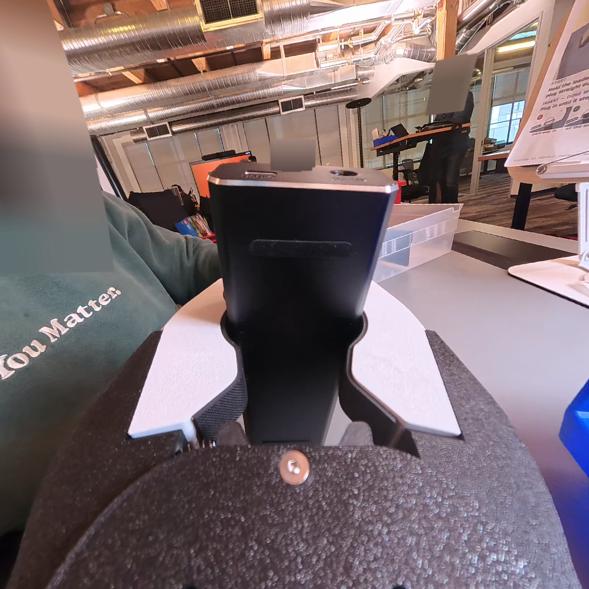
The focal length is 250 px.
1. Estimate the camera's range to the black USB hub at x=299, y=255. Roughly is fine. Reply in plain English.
In camera coordinates, the black USB hub at x=299, y=255 has a depth of 7 cm.
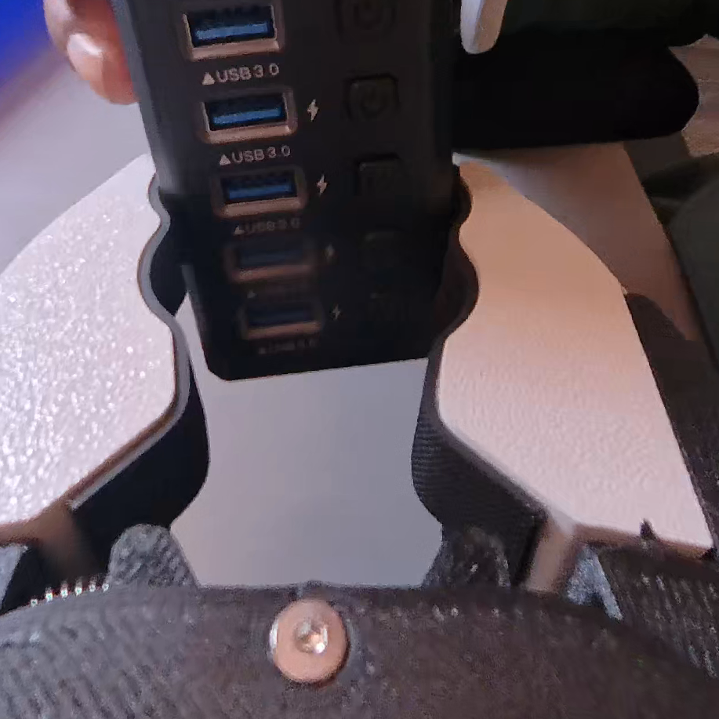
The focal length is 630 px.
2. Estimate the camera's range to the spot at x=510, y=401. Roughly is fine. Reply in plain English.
In camera coordinates, the spot at x=510, y=401 has a depth of 8 cm.
